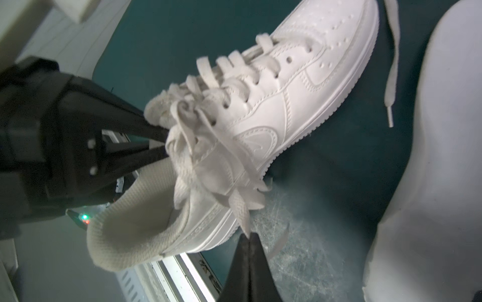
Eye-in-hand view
(1) Tapping the white insole located at (x=430, y=156) on its left side as the camera sees it: will that move the white insole located at (x=430, y=156) away from the shoe located at (x=286, y=91)? Return JSON.
Solution: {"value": "yes"}
(2) If you crop this photo from the top edge downward, is the shoe located at (x=286, y=91) the last of the two to be cut away, compared with the white insole located at (x=430, y=156)? Return JSON.
Solution: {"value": "no"}
(3) Suppose the white insole located at (x=430, y=156) got nudged directly away from the shoe located at (x=286, y=91). Would it move to the left or right in the image? Return JSON.
Solution: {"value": "right"}
